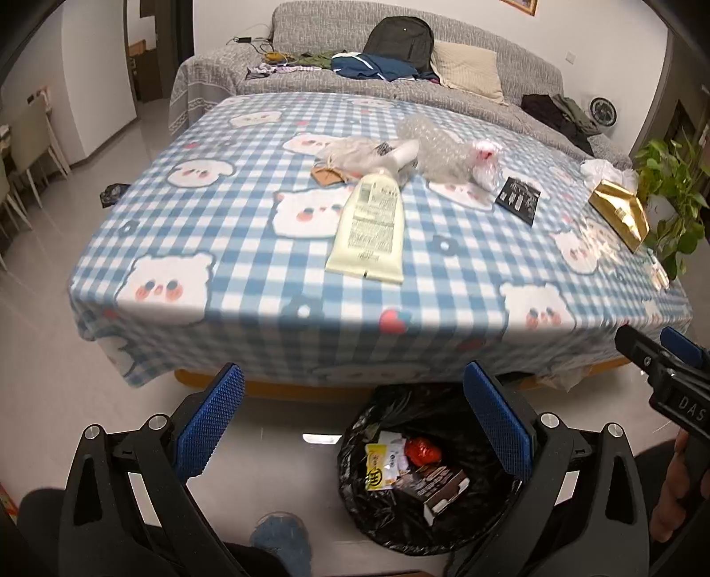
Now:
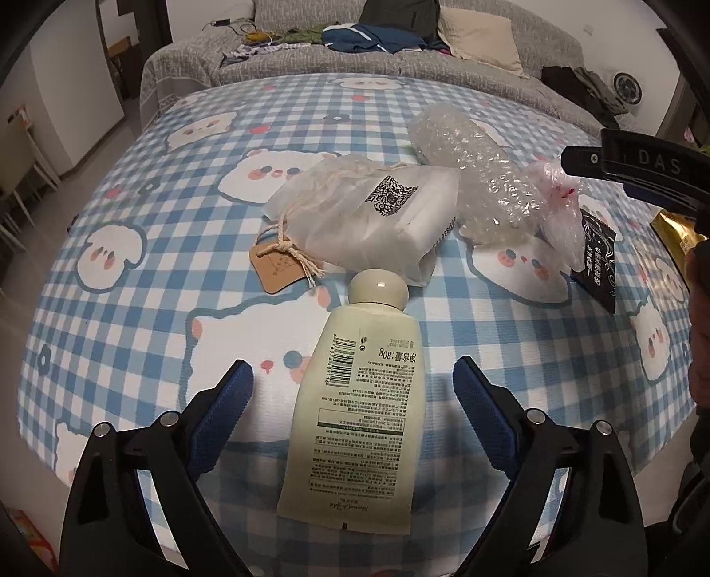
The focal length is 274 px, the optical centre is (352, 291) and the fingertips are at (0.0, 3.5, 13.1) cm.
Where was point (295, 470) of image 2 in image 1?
[340, 238]
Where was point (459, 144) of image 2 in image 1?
[423, 133]
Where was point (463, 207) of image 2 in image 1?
[423, 161]
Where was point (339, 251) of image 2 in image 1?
[360, 168]
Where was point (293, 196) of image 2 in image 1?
[333, 150]
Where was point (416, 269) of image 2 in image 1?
[397, 174]
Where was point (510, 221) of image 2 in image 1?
[450, 169]
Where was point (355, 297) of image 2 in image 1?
[370, 175]
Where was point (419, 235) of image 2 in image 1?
[398, 158]
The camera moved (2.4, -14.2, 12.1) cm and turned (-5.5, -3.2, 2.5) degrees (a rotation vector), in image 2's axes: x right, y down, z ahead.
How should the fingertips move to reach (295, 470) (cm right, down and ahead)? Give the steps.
In image 1: (340, 238)
Lens distortion: too large to triangulate
Estimated depth: about 9.7 cm
Right of the camera: about -2.4 cm
Down from the camera: about 7.6 cm
Offset = (right, down, depth) - fingertips = (-2.4, 7.6, 9.7) - (0.0, 3.5, 13.1) = (-2.4, 4.1, -3.4) cm
Between the fingers? no
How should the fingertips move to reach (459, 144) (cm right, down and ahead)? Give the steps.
In image 1: (423, 133)
Lens distortion: too large to triangulate
Estimated depth: about 17.6 cm
Right of the camera: about 8.2 cm
Down from the camera: about -11.3 cm
Offset = (right, down, depth) - fingertips = (8.2, -11.3, 17.6) - (0.0, 3.5, 13.1) = (8.2, -14.8, 4.5) cm
Between the fingers? no
